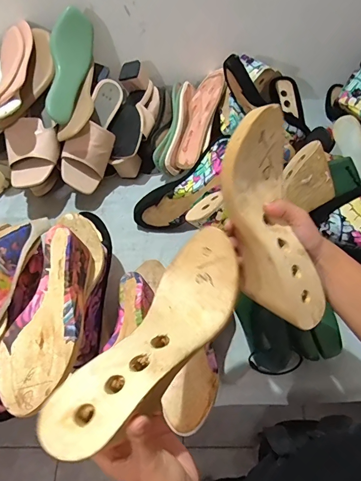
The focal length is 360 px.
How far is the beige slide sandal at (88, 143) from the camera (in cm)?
71.8
